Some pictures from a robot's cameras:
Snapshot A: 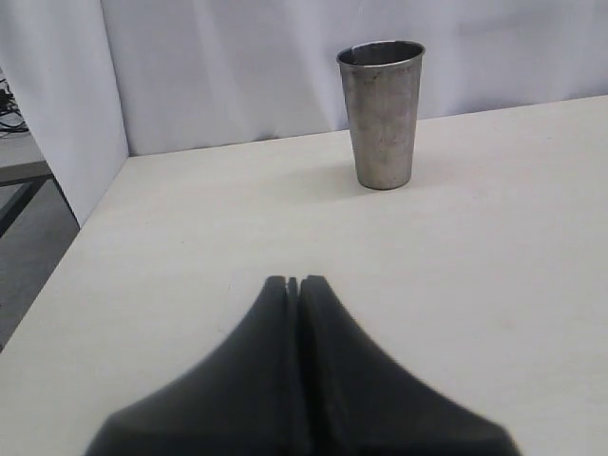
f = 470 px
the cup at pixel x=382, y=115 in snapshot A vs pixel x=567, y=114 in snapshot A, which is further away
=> Pixel x=567, y=114 in snapshot A.
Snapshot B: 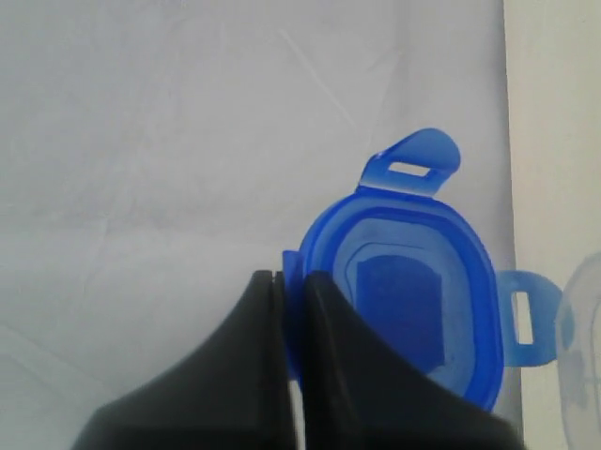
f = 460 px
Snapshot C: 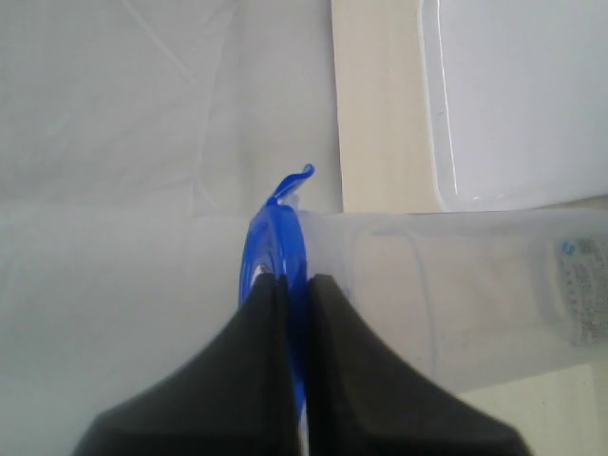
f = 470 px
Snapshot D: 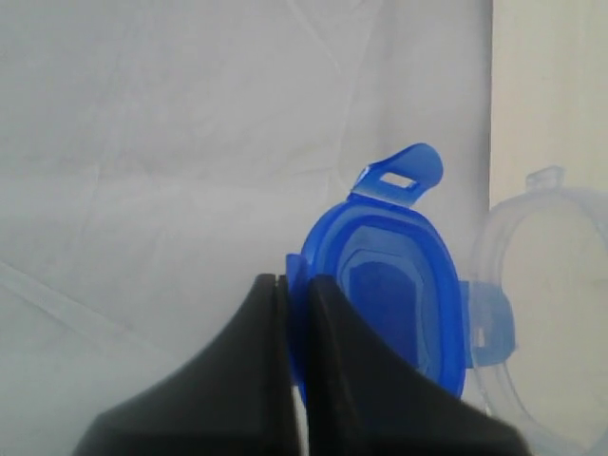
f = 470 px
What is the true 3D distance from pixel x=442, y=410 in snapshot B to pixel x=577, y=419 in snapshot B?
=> ~16.7 inches.
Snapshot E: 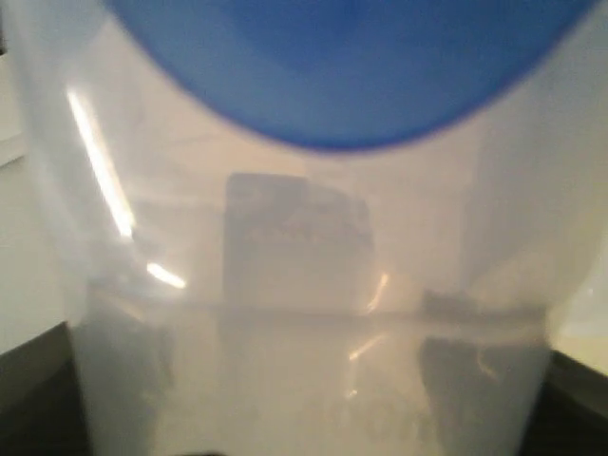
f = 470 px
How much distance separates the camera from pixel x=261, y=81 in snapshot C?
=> ~23.3 inches.
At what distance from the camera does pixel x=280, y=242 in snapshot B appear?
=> ~20.3 inches.
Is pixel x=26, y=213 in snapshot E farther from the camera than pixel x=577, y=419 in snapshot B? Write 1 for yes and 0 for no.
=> 1
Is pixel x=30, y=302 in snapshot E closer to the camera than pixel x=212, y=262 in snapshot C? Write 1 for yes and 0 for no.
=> 1
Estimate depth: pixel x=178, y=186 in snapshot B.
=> ~20.7 inches.
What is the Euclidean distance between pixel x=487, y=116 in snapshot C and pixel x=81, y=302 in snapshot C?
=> ~17.9 inches.
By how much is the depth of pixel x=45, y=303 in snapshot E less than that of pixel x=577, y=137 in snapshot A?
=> 4.5 inches.
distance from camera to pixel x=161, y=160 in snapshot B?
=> ~21.0 inches.
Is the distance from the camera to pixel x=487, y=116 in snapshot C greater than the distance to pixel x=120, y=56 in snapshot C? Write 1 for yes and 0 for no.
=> 0
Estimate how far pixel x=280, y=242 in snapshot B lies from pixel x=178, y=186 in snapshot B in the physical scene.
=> ~5.2 inches.
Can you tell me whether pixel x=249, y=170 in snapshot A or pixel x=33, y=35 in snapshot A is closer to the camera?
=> Pixel x=33, y=35 in snapshot A.
